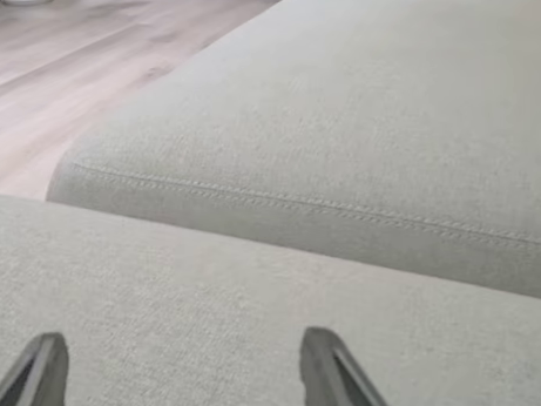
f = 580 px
| depth at the spot at pixel (364, 298) (millimetres) | 314 |
| depth at the spot at pixel (159, 54) (millimetres) | 2351 |
| depth at the spot at pixel (527, 139) (millimetres) | 595 |
